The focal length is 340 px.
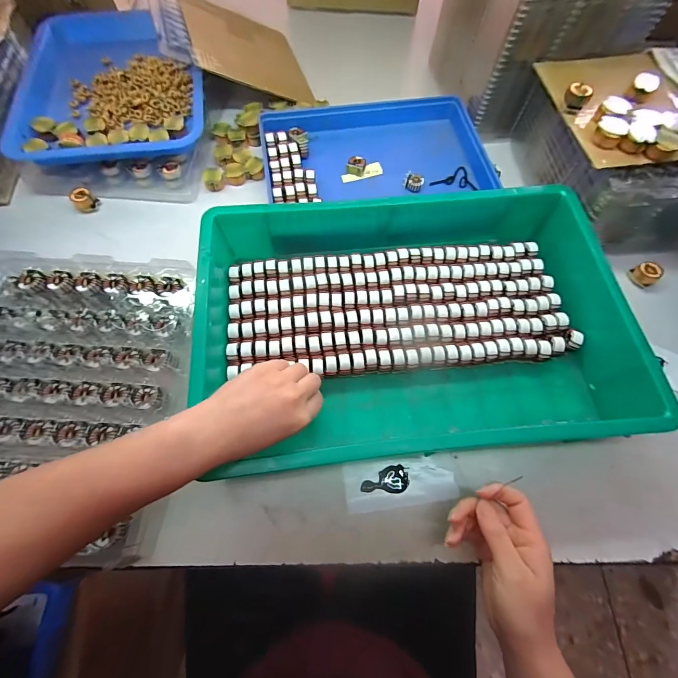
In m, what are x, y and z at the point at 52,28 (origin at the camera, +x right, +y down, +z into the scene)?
(-0.486, -0.527, 0.569)

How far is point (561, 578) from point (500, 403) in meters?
0.96

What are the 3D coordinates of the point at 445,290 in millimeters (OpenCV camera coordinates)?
(128, -58, 404)

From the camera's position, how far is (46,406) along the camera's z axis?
34.3cm

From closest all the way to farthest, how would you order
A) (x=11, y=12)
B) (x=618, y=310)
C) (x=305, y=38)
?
(x=618, y=310), (x=11, y=12), (x=305, y=38)

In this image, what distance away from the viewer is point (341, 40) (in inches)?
27.86

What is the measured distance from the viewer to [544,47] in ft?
1.45

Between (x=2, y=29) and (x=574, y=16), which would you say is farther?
(x=2, y=29)

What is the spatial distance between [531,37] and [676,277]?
37.3cm

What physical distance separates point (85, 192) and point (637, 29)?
2.552 ft

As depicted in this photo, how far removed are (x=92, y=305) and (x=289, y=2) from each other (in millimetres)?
721

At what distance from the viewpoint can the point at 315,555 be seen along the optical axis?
1.052 feet

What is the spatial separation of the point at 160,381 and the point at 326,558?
0.798 ft

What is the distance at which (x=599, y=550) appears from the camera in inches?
12.79

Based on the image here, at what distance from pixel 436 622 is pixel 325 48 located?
3.385 ft

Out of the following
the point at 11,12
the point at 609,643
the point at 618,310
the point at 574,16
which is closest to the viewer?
the point at 618,310

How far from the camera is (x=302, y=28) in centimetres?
69.3

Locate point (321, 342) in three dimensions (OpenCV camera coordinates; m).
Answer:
(-0.020, 0.004, 0.376)

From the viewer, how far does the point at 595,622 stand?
2.914 feet

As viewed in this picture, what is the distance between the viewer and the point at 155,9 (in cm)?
51.9

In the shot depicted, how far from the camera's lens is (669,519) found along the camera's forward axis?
339 mm

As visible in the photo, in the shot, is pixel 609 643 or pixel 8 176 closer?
pixel 8 176

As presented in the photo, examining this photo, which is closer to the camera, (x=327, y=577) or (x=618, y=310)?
(x=618, y=310)
